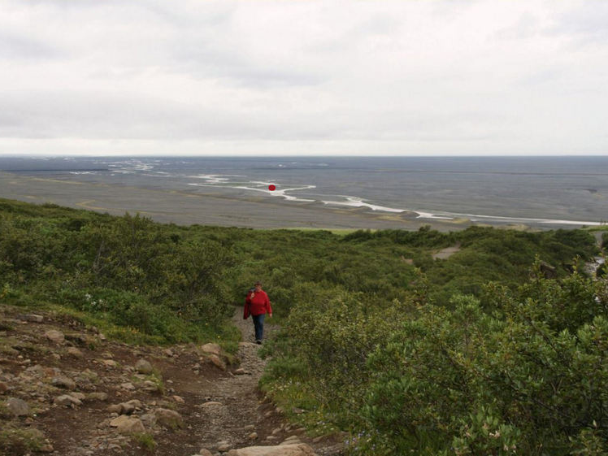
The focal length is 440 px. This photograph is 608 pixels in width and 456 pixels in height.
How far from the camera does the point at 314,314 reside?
8755 millimetres

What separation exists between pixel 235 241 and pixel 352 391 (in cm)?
2681

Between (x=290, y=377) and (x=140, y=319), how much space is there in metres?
4.37

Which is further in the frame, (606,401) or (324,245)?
(324,245)

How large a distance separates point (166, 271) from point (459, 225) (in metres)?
51.2

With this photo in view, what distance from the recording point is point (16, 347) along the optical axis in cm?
763

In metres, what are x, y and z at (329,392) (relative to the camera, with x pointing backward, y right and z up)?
(-6.81, 0.40, -2.53)

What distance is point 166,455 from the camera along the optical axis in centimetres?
585

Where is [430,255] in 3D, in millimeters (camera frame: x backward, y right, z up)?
(-34599, 9969, -2185)

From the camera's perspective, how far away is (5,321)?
28.1 feet

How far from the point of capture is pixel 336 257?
29757mm

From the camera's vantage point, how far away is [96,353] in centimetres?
871

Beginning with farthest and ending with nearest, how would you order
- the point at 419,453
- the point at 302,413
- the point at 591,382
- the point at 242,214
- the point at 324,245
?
1. the point at 242,214
2. the point at 324,245
3. the point at 302,413
4. the point at 419,453
5. the point at 591,382

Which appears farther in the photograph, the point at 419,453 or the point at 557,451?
the point at 419,453

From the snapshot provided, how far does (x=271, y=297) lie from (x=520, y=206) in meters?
70.5

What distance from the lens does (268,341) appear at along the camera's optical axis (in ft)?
35.6

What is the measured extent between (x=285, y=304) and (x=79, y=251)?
7.48 meters

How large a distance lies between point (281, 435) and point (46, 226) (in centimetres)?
1824

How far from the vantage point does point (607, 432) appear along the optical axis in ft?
10.9

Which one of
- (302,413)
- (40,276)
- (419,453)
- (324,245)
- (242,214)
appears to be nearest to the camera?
(419,453)

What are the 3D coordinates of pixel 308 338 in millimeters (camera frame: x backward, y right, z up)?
(-7981, 85, -1993)

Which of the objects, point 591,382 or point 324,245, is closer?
point 591,382

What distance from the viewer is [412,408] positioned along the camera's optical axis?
4.31 metres
